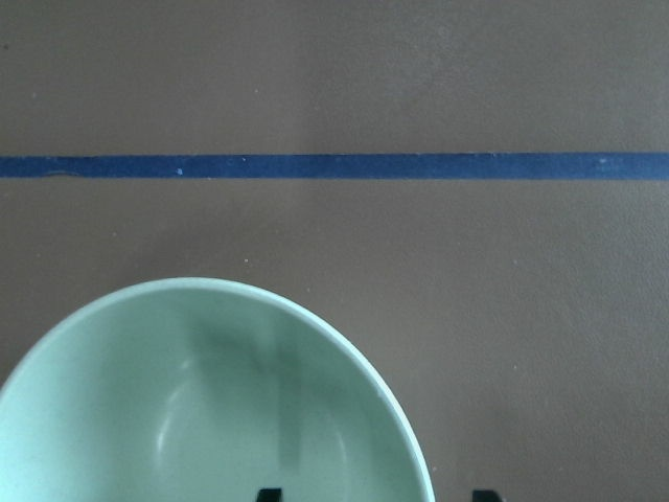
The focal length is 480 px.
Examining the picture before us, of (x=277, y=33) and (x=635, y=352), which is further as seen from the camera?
(x=277, y=33)

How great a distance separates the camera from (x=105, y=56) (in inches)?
8.42

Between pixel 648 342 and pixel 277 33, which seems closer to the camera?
pixel 648 342

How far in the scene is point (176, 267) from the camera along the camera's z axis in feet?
0.646

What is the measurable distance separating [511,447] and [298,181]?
0.126 metres

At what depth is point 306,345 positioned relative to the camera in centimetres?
18.2

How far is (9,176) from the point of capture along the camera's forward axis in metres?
0.215

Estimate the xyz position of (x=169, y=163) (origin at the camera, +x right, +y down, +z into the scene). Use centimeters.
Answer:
(-7.0, -3.6, 20.3)

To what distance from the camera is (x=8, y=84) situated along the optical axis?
22.1 centimetres

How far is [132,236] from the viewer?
0.662ft

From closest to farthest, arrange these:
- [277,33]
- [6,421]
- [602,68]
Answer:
[6,421]
[602,68]
[277,33]

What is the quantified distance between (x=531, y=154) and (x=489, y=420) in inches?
3.88

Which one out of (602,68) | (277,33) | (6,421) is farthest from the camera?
(277,33)

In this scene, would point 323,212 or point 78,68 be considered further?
point 78,68

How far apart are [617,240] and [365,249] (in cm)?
9.0

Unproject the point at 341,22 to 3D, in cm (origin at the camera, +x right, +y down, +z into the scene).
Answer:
(0.2, -9.3, 19.8)

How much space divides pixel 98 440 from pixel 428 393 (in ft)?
0.399

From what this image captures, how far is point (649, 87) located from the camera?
17.6 centimetres

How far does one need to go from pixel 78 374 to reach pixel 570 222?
0.183 meters

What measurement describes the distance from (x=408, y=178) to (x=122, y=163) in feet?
0.397

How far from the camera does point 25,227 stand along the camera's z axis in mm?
210

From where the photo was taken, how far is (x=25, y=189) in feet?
0.697

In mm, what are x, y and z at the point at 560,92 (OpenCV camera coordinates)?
(84, -59, 181)
